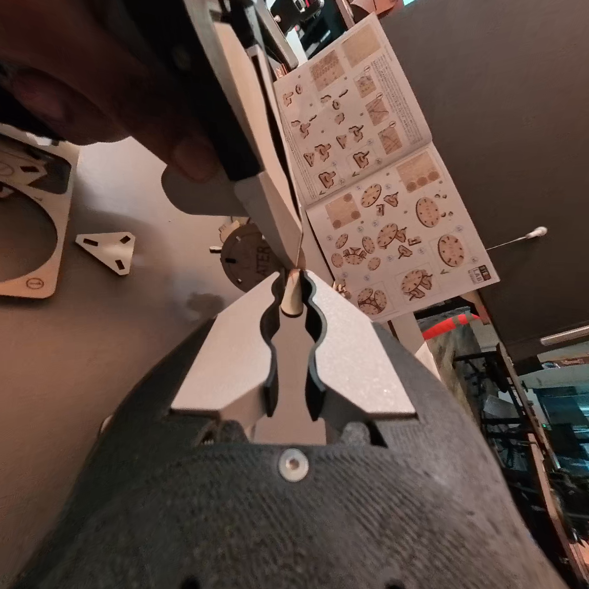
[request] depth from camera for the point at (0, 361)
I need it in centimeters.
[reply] ~10.1 centimeters
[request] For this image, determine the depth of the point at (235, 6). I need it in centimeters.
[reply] ~9.4 centimeters
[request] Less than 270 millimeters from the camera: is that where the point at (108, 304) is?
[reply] yes
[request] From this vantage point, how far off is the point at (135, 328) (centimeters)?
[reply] ~14.1 centimeters
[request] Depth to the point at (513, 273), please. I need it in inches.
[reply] ~11.4 inches
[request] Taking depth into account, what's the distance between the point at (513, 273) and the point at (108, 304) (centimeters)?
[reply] ~39.3 centimeters
